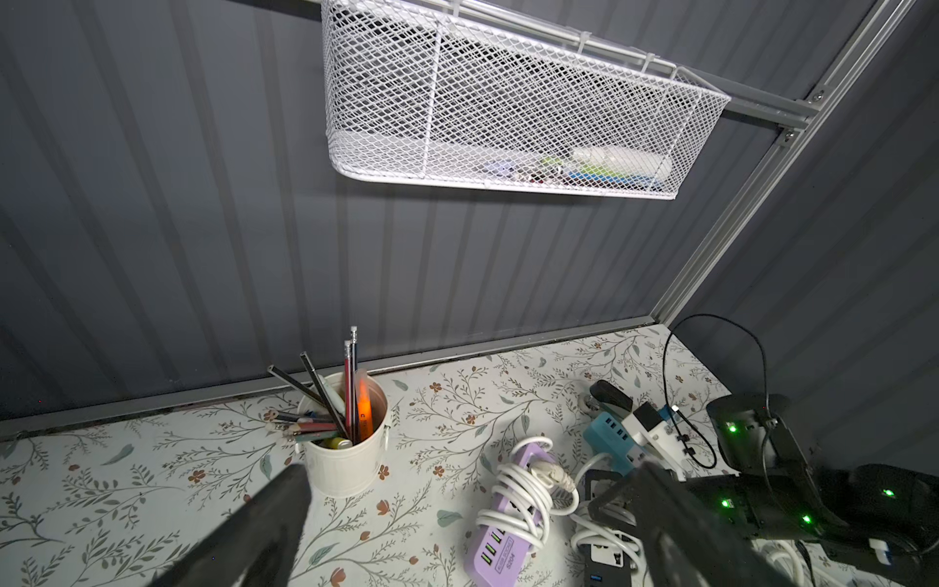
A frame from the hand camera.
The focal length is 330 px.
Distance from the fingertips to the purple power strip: 13 inches.
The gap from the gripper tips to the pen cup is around 13 inches.
